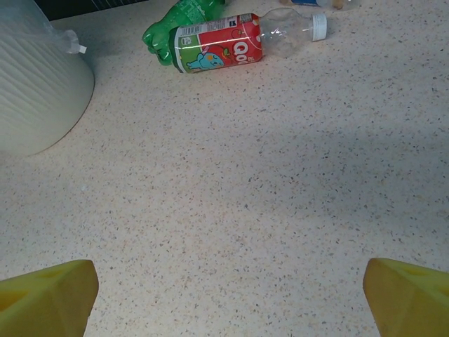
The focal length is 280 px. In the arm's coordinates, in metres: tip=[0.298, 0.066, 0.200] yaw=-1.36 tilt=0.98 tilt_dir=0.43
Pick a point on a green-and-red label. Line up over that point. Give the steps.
Green-and-red label: pixel (223, 42)
Where the gripper would land: (294, 299)
Gap right in the image: about -0.047 m
Gap up in the image: about 0.298 m
Image right, in the arm's axes = (cos(yaw), sin(yaw)) = (cos(-1.36), sin(-1.36)) = (0.209, -0.978)
Image up, in the arm's axes = (-sin(yaw), cos(yaw)) = (0.978, 0.209)
Move = gap right * image right + gap up * image up = -0.047 * (0.209, -0.978) + 0.298 * (0.978, 0.209) = (0.282, 0.108) m
Goal = tip + move = (0.298, 0.066) + (0.282, 0.108) = (0.580, 0.174) m
Length of the move = sqrt(0.282^2 + 0.108^2) = 0.302 m
Already lined up (within 0.02 m)? 0.302 >= 0.02, so no
